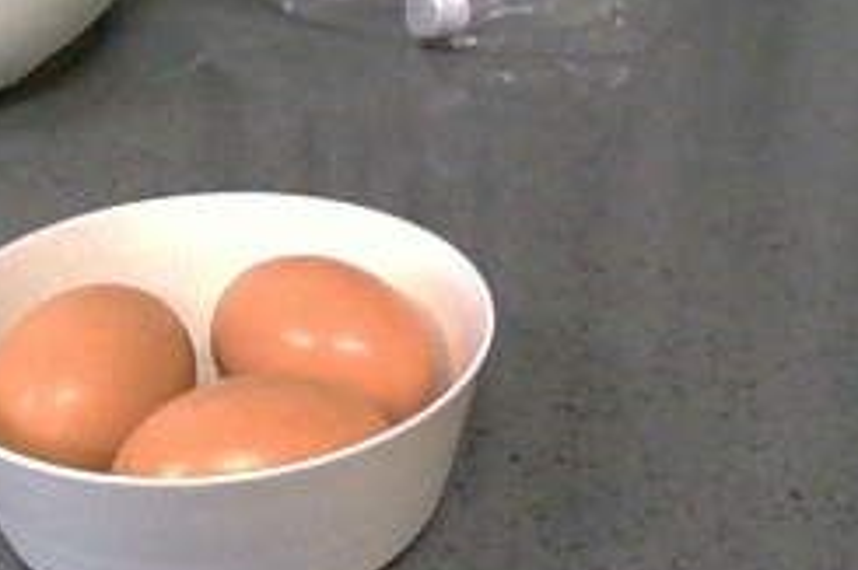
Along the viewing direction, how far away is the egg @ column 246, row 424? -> 26.4 centimetres
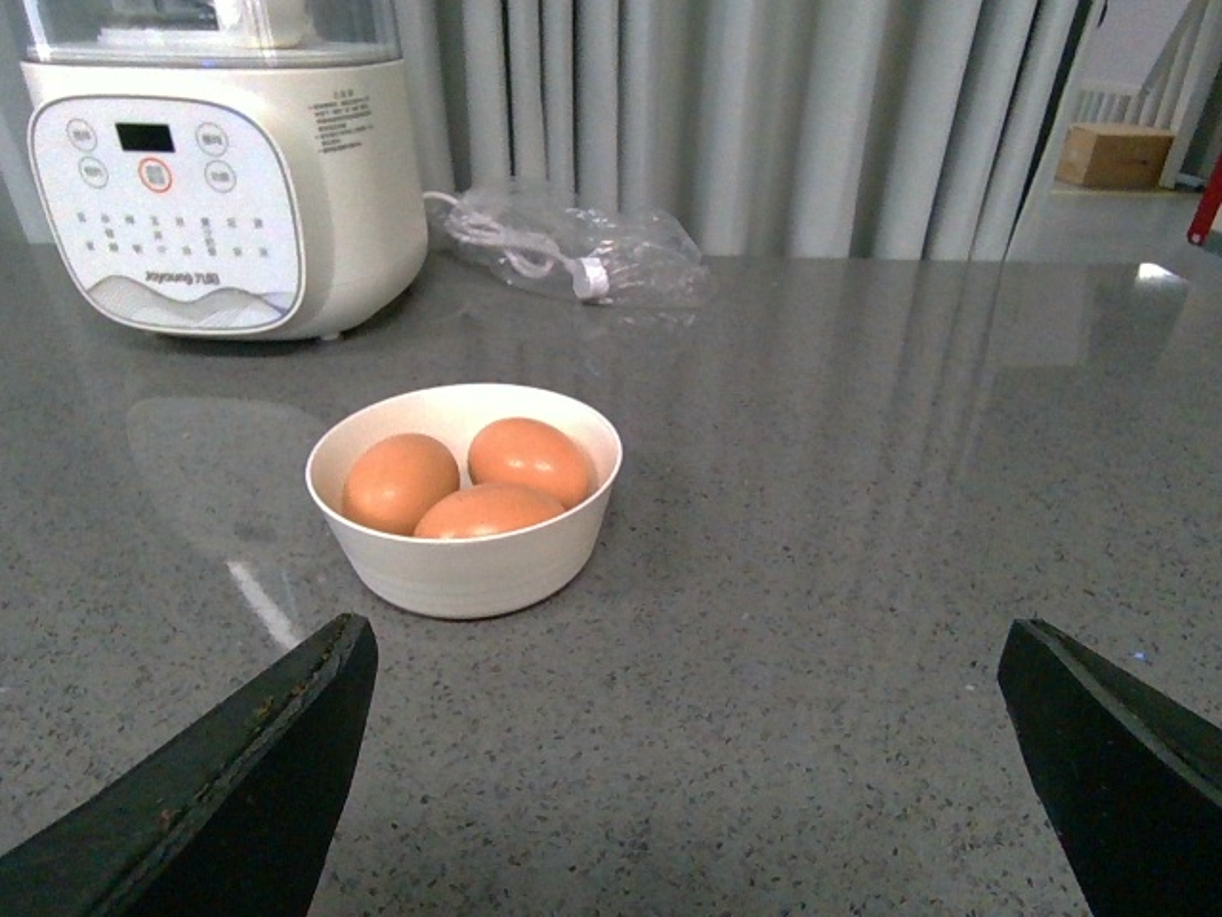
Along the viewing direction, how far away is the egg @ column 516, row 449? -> 30.7 centimetres
